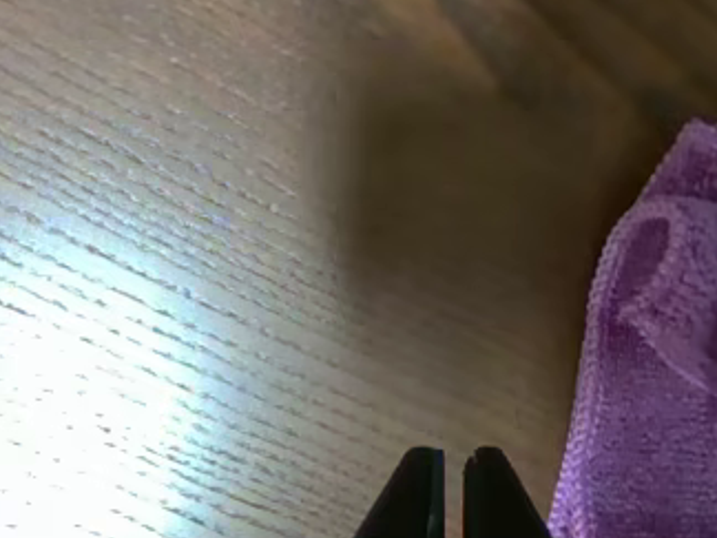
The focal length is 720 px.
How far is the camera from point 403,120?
159 mm

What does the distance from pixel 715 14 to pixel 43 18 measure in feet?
0.49

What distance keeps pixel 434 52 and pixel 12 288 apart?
0.10 m

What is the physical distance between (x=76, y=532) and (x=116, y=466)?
0.69 inches

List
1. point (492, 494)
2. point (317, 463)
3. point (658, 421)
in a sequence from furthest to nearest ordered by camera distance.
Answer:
point (317, 463)
point (658, 421)
point (492, 494)

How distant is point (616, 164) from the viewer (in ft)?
0.54

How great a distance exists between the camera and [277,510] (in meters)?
0.17

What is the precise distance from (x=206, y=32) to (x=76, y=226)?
0.161 feet

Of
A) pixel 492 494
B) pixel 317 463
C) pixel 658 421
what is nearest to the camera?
pixel 492 494

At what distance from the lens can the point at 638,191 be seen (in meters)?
0.17

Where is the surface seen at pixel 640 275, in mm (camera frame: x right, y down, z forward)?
(59, 1, 145)

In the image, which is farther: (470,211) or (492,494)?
(470,211)

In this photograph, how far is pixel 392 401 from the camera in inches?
6.76

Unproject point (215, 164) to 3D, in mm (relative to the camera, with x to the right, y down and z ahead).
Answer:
(-30, -23, 158)

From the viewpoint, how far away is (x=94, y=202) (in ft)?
0.52

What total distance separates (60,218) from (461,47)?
0.09 m

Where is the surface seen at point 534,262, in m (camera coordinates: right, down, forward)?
(0.042, -0.002, 0.168)

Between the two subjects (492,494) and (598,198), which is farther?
(598,198)

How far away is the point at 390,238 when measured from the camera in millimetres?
164

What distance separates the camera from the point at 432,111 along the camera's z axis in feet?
0.52

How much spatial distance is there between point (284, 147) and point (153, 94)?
29mm

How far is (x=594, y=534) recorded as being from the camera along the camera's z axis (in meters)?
0.15
